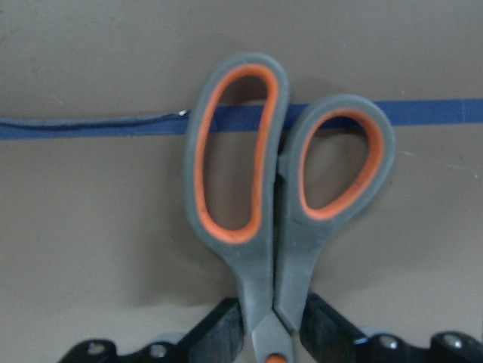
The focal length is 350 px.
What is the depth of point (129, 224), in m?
0.137
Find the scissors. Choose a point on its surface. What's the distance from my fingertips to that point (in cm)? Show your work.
Where the fingertips would meet: at (269, 309), depth: about 16.0 cm
Scissors: at (274, 277), depth: about 13.9 cm
Forward = object depth - fingertip depth = 13.9 - 16.0 = -2.1 cm
Right of the fingertips: about 0.0 cm
Down from the fingertips: about -2.0 cm
Straight-line distance = sqrt(forward^2 + right^2 + down^2) = sqrt((-2.1)^2 + 0.0^2 + (-2.0)^2) = 2.9 cm
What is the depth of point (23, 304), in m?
0.137
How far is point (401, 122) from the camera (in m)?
0.143
